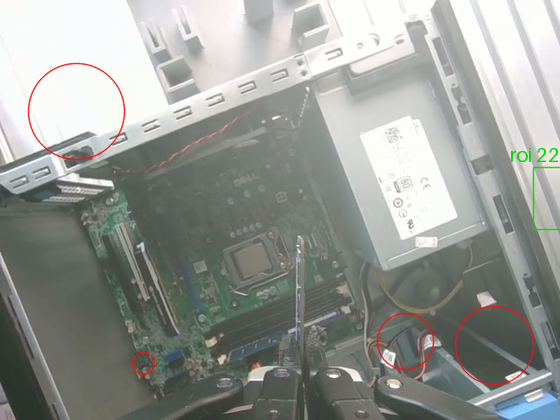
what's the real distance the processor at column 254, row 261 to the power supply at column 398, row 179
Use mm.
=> 188
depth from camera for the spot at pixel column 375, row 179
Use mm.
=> 236
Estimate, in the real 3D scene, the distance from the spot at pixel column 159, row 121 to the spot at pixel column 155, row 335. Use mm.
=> 253
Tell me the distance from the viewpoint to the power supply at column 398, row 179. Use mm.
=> 236
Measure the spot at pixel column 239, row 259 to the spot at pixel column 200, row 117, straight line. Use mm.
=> 188
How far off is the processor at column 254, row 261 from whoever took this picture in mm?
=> 372
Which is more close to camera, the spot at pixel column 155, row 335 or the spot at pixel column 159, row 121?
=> spot at pixel column 159, row 121
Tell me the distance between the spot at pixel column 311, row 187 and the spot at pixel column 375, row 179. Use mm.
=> 146
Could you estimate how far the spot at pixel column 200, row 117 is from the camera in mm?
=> 219
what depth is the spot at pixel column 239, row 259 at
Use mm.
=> 372
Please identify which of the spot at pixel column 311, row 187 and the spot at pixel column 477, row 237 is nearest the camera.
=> spot at pixel column 477, row 237
